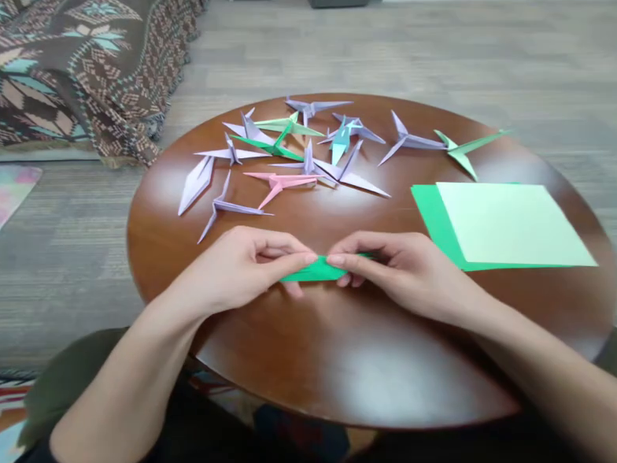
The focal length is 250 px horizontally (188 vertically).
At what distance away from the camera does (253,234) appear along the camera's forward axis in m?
0.196

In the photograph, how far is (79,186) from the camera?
3.213ft

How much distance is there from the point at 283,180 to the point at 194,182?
0.122 meters

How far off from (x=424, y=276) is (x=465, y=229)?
0.176 meters

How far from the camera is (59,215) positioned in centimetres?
88.0

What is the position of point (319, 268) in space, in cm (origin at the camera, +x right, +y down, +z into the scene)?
(0.9, 4.2, 22.3)

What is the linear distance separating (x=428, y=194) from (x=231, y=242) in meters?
0.287

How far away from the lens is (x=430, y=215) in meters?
0.344

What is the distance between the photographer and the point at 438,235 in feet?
1.083

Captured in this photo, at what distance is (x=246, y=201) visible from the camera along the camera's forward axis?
356 mm

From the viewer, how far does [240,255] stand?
0.183 meters

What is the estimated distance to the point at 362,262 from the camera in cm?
21.8

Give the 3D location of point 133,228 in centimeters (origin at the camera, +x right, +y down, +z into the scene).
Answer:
(-21.8, -0.4, 28.1)

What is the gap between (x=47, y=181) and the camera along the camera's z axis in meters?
0.995

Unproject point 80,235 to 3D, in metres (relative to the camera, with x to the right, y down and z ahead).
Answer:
(-0.891, 0.026, 0.853)
